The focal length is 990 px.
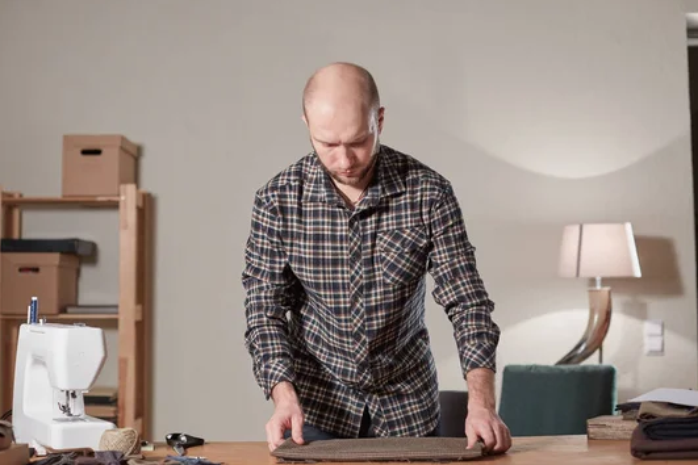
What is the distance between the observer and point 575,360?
4.17 meters

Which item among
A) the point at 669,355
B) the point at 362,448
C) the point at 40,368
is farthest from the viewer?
the point at 669,355

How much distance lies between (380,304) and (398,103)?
249cm

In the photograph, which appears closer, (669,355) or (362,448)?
(362,448)

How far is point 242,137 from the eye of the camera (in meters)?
4.49

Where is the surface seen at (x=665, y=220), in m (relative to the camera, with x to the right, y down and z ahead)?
(1.42, -0.06, 4.46)

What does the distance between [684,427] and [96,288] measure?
3159 mm

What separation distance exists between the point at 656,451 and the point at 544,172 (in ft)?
8.99

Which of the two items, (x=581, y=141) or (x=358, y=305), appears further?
(x=581, y=141)

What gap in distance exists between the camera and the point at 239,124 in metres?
4.50

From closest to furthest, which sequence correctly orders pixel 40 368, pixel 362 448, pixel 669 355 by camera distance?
1. pixel 362 448
2. pixel 40 368
3. pixel 669 355

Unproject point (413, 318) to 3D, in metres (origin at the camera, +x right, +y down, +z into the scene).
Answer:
(0.14, 0.19, 2.20)

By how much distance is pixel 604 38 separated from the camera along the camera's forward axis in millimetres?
4499

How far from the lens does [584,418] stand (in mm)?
3794

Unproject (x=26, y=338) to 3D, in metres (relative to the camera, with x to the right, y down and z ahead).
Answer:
(-0.72, 0.24, 2.23)

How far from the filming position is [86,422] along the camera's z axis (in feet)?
6.77

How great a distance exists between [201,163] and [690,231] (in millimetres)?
2226

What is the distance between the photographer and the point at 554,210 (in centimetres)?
446

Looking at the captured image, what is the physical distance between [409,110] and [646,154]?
3.56ft

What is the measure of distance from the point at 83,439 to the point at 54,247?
90.3 inches

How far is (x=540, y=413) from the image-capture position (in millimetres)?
3841

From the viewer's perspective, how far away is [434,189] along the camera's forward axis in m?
2.12

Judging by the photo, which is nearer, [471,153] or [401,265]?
[401,265]
